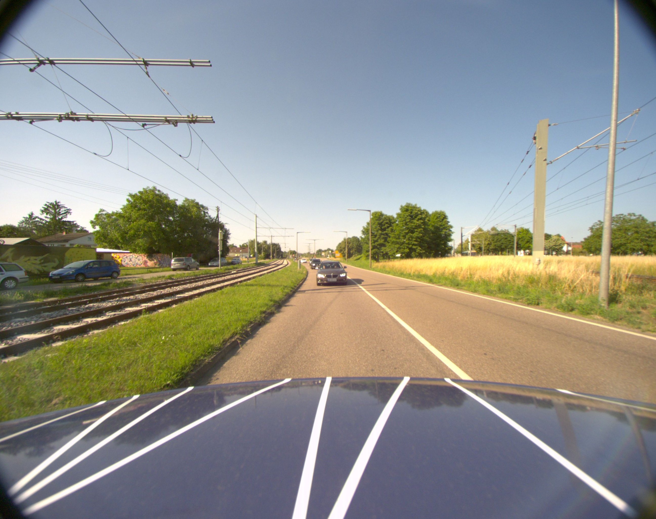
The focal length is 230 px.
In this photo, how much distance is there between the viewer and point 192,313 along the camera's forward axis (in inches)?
233

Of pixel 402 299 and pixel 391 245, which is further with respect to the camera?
pixel 391 245

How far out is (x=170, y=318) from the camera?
5533 millimetres

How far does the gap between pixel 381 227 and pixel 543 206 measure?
36835 millimetres

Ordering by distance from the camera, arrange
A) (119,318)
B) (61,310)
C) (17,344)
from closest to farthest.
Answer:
(17,344), (119,318), (61,310)

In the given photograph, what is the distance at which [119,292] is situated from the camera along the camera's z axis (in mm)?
11895

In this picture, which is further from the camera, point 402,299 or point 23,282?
point 23,282

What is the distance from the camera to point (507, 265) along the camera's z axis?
12113mm

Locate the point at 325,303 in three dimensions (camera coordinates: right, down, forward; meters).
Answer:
(-0.14, 1.50, 8.37)

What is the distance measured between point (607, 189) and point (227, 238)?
2024 inches

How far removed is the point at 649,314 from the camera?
509cm

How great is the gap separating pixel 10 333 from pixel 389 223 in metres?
46.4

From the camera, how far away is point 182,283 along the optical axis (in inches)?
621

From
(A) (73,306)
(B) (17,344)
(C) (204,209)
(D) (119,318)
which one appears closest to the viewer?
(B) (17,344)

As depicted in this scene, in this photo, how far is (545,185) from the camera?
396 inches

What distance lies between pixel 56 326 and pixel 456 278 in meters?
14.9

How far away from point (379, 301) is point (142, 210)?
136ft

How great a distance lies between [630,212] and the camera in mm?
56725

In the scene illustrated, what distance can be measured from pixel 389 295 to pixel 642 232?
7874 centimetres

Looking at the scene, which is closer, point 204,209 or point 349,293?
point 349,293

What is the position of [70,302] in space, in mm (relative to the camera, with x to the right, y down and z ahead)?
(-10042, 1566, 8955)

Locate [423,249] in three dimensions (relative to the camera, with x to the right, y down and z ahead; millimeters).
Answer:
(16238, -2205, 39632)

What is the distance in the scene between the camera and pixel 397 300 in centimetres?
836
